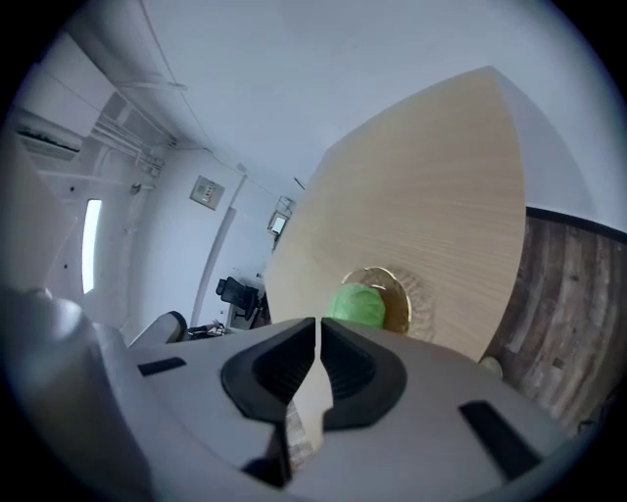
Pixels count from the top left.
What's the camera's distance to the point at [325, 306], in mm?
Close to 305 millimetres.
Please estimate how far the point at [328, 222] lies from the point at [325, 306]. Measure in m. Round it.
~0.26 metres
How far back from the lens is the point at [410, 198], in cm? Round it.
It's roughly 22 centimetres from the lens.
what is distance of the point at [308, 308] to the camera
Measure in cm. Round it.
About 36 centimetres from the camera.
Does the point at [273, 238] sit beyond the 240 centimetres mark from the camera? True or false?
true
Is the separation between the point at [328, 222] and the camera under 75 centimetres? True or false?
true
